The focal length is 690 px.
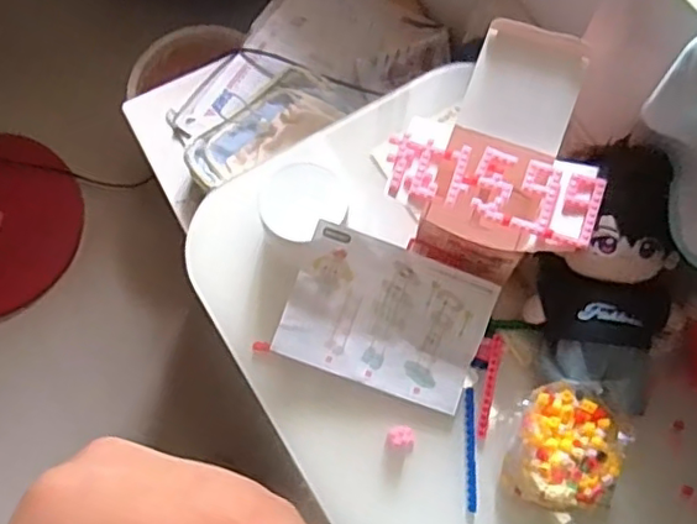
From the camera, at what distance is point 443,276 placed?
1.928ft

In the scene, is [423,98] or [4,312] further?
[4,312]

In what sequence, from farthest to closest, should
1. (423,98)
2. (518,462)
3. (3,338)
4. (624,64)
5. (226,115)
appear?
1. (3,338)
2. (226,115)
3. (423,98)
4. (624,64)
5. (518,462)

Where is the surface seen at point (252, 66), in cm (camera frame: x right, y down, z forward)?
(-12.6, -25.7, 90.7)

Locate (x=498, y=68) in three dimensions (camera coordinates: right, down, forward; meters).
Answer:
(0.128, -0.164, 0.587)

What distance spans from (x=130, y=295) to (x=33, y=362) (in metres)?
0.23

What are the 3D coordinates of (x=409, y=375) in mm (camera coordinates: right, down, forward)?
(53, 98, 597)

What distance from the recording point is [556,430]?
544 millimetres

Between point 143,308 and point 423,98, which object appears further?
point 143,308

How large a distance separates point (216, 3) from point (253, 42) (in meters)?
0.71

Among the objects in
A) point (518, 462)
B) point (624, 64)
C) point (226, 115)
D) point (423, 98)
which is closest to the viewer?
point (518, 462)

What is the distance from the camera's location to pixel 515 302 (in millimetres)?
601

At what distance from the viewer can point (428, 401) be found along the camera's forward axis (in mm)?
594

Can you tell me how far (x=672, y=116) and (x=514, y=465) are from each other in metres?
0.29

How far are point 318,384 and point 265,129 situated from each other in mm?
367

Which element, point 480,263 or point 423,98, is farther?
point 423,98

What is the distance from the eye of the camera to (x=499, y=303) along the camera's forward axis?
60.8 centimetres

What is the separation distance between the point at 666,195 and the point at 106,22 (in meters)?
1.48

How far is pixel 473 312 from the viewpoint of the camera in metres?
0.59

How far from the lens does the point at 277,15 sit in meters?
0.94

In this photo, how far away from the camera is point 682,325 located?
0.59 metres

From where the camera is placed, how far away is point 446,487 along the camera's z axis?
58.1 cm

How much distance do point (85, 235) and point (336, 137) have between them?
0.90m
